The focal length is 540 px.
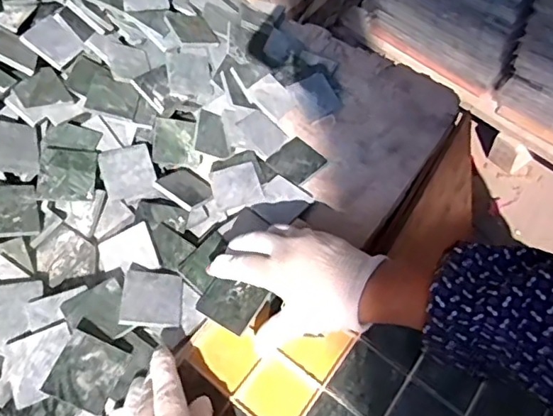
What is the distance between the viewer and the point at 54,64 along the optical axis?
56.0 cm

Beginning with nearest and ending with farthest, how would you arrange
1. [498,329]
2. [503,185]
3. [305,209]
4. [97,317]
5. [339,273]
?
1. [498,329]
2. [339,273]
3. [97,317]
4. [305,209]
5. [503,185]

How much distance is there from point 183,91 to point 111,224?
0.164 metres

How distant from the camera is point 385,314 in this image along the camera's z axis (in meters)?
0.415

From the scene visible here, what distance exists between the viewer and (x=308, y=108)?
630 mm

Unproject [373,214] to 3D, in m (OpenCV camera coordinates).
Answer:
(0.100, 0.006, 0.560)

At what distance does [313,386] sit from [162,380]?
12.5cm

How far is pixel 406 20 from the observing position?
1240 millimetres

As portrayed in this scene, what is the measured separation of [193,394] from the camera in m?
0.445

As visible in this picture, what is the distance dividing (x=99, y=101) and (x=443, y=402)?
1.406 feet

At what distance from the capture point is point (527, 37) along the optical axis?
1028mm

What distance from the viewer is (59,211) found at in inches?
21.18

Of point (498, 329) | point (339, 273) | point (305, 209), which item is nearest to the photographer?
point (498, 329)

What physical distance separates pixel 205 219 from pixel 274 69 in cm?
21.0

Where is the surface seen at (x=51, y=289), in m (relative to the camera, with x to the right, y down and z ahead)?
(-0.199, 0.071, 0.499)

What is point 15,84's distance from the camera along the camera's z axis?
1.704 ft

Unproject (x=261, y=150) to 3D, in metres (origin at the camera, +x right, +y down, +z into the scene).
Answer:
(-0.016, -0.063, 0.585)

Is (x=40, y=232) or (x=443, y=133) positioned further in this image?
(x=443, y=133)

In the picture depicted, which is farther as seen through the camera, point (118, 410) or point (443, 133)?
point (443, 133)

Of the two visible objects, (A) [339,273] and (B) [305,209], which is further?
(B) [305,209]

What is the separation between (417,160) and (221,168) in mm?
215

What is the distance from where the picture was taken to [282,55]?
0.673m

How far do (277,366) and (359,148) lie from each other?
0.257 metres
